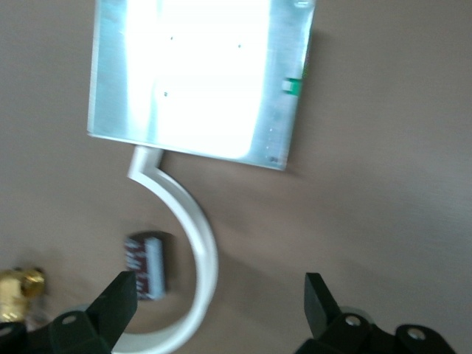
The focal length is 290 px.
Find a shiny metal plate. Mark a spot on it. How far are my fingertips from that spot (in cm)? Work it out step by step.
Where the fingertips would meet: at (220, 288), depth ≈ 16.4 cm
Shiny metal plate: at (200, 74), depth ≈ 16.9 cm
Forward = object depth − fingertip depth = 16.9 − 16.4 = 0.5 cm
Right of the fingertips ≈ -1.2 cm
Down from the fingertips ≈ -12.5 cm
Distance = √(forward² + right² + down²) = √(0.5² + (-1.2)² + (-12.5)²) = 12.6 cm
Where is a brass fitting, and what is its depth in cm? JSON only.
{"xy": [21, 283], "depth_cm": 24.3}
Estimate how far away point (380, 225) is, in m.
0.203
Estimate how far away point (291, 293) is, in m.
0.222
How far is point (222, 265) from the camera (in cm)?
22.8
